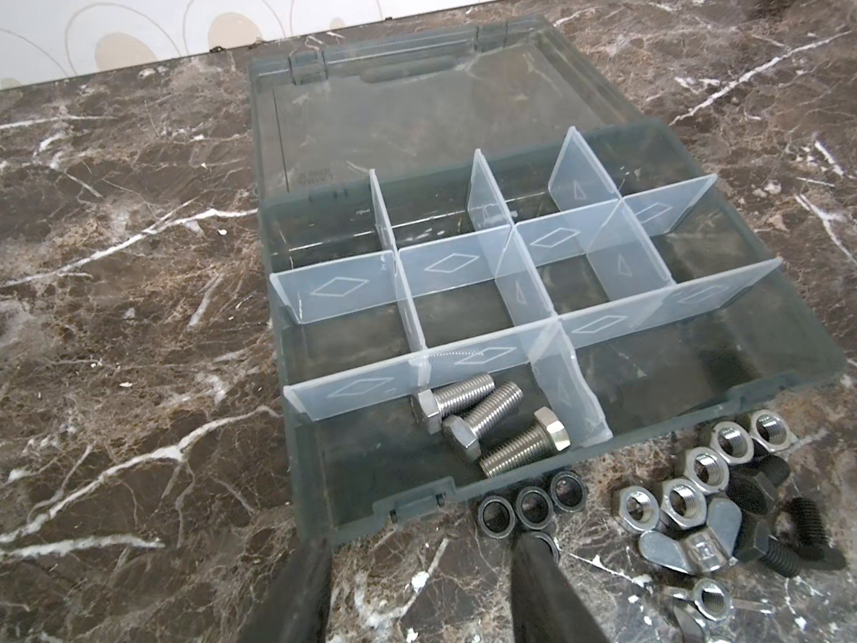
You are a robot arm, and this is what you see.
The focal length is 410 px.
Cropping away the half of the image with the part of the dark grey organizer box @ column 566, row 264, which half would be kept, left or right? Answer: left
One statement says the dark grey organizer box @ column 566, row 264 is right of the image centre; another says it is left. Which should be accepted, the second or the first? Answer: the first
